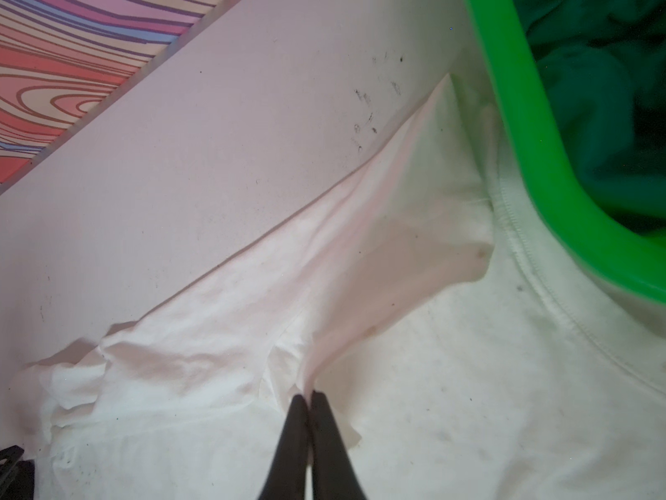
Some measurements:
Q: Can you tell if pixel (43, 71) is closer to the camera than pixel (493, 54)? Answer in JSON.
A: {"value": false}
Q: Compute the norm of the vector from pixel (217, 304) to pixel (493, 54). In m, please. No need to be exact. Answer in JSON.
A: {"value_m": 0.27}
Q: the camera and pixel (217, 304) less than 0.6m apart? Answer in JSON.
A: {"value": true}
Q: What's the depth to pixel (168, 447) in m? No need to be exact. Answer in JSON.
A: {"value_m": 0.28}
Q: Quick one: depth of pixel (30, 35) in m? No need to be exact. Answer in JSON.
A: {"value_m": 0.27}
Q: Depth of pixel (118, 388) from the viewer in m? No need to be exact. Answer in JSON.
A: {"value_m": 0.29}
